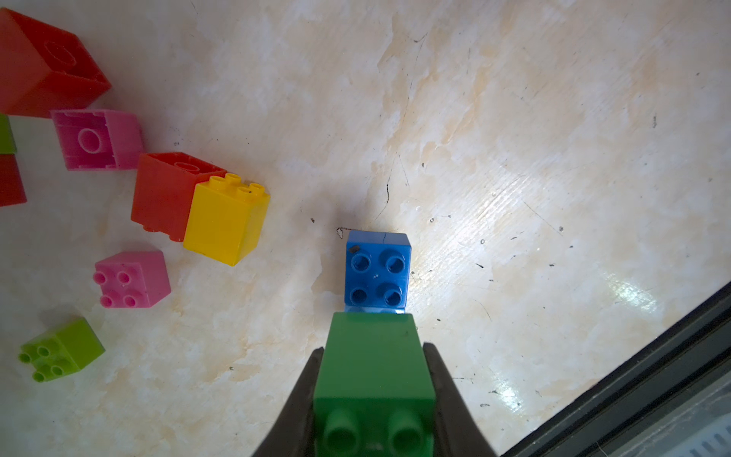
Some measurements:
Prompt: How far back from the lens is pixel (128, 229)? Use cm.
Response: Around 18.3 cm.

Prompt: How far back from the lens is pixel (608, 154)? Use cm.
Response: Around 16.7 cm.

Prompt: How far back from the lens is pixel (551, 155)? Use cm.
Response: Around 16.8 cm.

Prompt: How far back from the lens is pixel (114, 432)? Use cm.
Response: Around 22.8 cm.

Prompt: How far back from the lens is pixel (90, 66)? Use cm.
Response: Around 15.4 cm.

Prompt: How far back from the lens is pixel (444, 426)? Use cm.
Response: Around 6.3 cm.

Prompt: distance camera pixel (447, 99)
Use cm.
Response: Approximately 16.0 cm.

